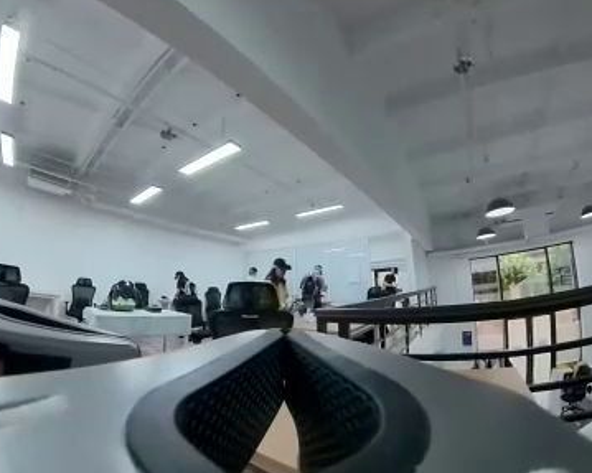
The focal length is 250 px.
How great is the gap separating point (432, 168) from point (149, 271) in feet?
24.266

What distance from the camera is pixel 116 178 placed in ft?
17.092

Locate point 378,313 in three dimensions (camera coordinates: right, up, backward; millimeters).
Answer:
(435, -414, -1269)

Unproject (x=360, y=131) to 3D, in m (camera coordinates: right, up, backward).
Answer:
(0.655, 1.059, -2.339)

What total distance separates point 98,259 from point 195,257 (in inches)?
99.90

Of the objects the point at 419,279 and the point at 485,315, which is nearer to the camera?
the point at 485,315

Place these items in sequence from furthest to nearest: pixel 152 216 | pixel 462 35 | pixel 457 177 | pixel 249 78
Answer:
pixel 152 216
pixel 457 177
pixel 462 35
pixel 249 78

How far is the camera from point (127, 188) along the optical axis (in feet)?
17.903

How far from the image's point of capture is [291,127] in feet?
5.233

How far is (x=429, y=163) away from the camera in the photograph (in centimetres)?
493.4

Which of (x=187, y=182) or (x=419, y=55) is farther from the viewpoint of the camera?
(x=187, y=182)

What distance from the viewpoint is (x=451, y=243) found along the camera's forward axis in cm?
631.2

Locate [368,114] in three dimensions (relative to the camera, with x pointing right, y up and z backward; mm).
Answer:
(877, 1450, -2711)

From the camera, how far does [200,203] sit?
6742 millimetres

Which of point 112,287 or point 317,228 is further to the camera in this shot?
point 317,228

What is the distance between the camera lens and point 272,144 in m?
4.471

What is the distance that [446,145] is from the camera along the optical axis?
4.299 meters

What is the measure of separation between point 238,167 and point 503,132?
17.973ft

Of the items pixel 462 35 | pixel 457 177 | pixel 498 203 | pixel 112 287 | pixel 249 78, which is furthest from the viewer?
pixel 457 177

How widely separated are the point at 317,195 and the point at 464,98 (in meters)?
4.085

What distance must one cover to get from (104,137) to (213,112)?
2002mm

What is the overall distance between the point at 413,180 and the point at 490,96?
233.3 cm

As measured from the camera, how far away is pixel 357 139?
2.203m
